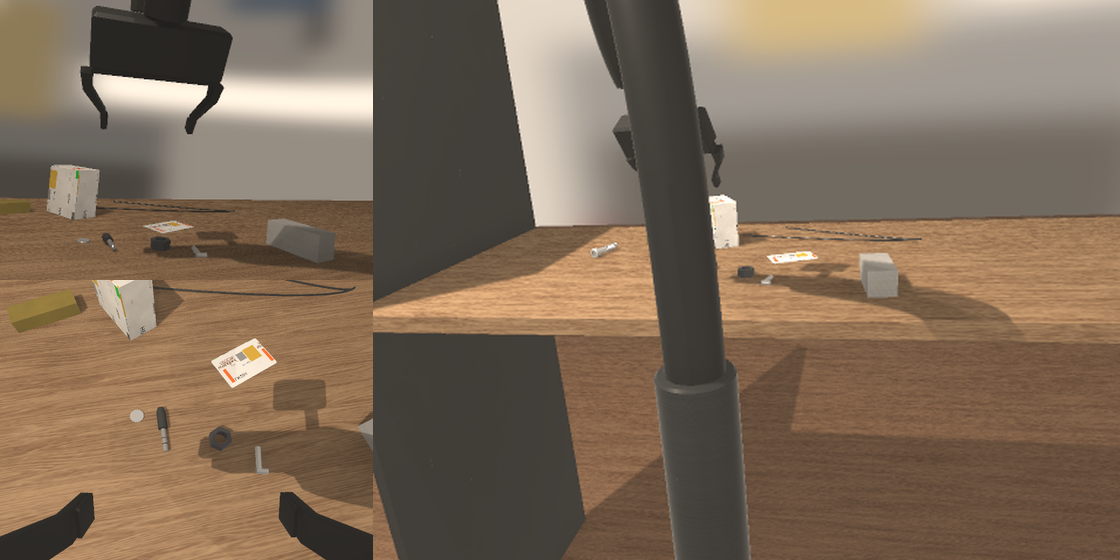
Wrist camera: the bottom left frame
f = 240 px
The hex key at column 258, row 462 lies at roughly 11.7 in from the camera.
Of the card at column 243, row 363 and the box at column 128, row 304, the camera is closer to the box.
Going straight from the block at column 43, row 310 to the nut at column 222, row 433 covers 12.4 in.
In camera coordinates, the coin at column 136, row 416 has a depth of 12.6 in.
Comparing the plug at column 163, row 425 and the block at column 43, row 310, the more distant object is the block.
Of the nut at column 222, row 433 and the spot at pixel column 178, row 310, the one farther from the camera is the spot at pixel column 178, row 310.
